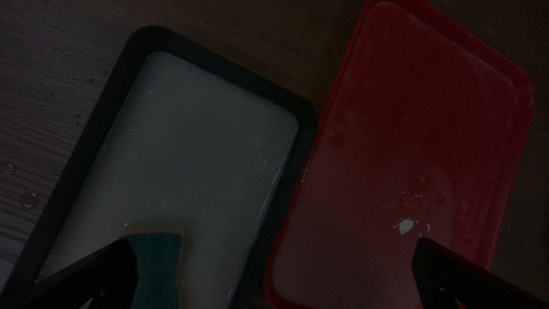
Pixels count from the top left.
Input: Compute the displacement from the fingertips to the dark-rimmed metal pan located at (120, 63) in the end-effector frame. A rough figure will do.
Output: Left: 14cm, up: 4cm and forward: 18cm
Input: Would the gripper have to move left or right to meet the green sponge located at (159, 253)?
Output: Left
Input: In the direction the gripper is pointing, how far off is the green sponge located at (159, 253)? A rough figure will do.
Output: Approx. 12cm
